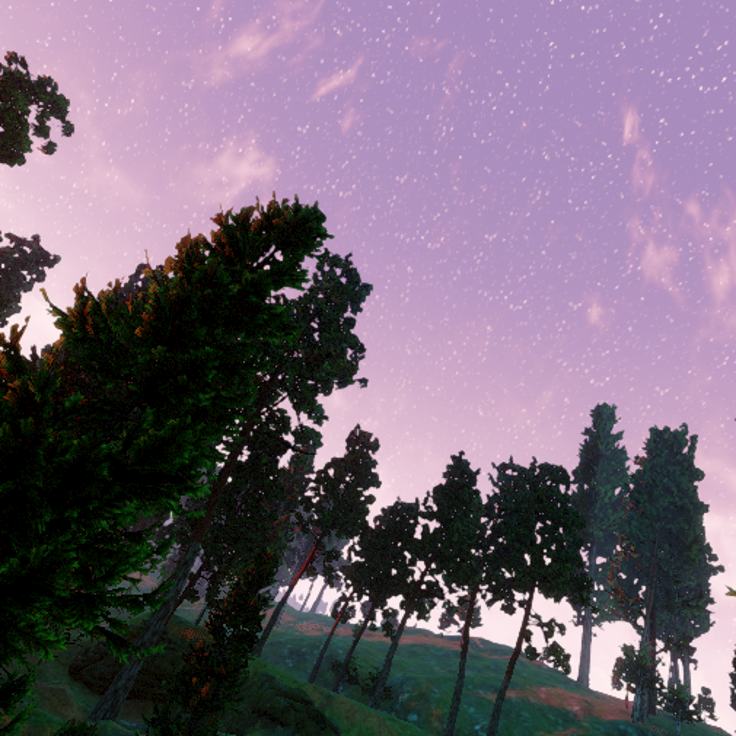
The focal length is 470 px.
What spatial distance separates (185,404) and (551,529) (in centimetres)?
6070

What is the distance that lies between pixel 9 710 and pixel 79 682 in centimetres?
4714

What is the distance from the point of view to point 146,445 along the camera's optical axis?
32.7ft

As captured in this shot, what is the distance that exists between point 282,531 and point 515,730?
1552 inches

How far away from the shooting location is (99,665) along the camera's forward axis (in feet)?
155

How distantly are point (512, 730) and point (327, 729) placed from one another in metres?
31.1

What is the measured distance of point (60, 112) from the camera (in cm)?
6116

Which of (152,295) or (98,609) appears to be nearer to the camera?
(98,609)

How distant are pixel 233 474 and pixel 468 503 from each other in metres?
29.7

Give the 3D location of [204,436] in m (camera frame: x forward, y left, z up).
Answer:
(13.12, 4.58, -1.89)

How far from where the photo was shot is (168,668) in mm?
46019

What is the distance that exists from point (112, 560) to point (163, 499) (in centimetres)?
317

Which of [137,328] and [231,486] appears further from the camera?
[231,486]

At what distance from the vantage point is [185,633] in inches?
2072

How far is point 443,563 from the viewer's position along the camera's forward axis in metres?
55.8

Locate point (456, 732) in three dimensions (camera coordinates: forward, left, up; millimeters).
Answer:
(58497, -10678, -43730)

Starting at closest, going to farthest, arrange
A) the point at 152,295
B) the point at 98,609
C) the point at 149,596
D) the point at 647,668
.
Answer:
the point at 98,609, the point at 149,596, the point at 152,295, the point at 647,668

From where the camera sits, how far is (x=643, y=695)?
232 feet

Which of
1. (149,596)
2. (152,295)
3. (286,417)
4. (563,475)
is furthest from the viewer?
(563,475)

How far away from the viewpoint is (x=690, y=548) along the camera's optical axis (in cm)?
7571

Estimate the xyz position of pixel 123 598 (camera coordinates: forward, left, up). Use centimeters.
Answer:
(976, 503, -470)

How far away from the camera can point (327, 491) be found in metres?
61.0

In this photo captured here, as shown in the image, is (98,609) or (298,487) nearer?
(98,609)
